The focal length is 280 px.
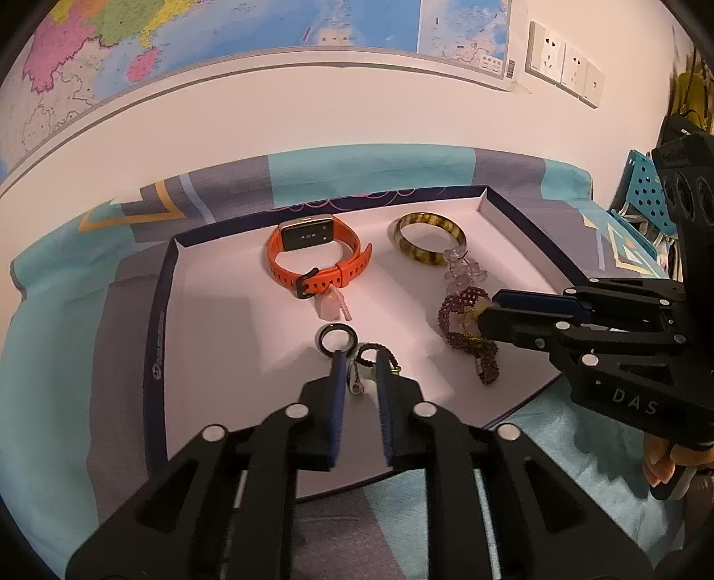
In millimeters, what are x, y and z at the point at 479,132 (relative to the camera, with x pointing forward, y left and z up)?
(301, -161, 209)

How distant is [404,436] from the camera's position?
0.233 feet

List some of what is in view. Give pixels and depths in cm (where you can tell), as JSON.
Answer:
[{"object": "map", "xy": [178, 35]}, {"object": "shallow white box lid", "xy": [214, 312], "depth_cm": 16.0}, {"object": "orange watch", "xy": [312, 254], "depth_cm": 20.6}, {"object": "dark purple bead bracelet", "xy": [464, 335]}, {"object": "blue perforated basket", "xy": [644, 196]}, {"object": "small pink charm", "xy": [332, 306], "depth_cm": 16.5}]

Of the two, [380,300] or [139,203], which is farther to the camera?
[139,203]

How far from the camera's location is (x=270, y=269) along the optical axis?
19.1cm

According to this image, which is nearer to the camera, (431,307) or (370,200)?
(431,307)

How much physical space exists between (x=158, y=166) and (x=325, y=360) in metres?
0.259

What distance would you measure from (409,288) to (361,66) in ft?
0.746

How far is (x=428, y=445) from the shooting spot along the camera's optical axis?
0.216 ft

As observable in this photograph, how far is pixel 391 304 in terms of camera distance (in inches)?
6.99

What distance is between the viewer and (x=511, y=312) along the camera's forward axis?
0.123 meters

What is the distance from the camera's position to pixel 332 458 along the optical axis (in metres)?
0.067

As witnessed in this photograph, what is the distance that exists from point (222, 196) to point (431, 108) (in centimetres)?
25.3

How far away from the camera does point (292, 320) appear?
164mm

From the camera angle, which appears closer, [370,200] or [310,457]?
[310,457]

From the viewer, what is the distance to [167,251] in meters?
0.160

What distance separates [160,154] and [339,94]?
194 mm

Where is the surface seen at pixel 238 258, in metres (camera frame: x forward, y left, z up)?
(0.196, 0.093, 0.023)
